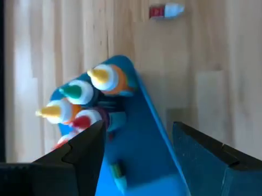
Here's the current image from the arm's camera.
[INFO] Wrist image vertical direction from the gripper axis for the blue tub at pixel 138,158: Down.
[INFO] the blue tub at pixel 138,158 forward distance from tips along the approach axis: 118 mm.
